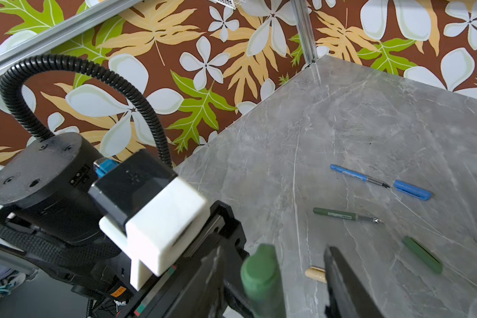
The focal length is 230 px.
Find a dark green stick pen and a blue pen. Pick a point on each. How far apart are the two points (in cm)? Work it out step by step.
Dark green stick pen: pixel (333, 213), depth ≈ 44.4 cm
Blue pen: pixel (402, 187), depth ≈ 43.0 cm
Difference across the image ≈ 13.3 cm
Depth difference = 44.4 − 43.0 = 1.4 cm
Straight-line distance = √(difference across the image² + depth difference²) = √(13.3² + 1.4²) = 13.4 cm
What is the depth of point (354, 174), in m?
0.484
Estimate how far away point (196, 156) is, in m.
0.716
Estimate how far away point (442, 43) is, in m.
0.511
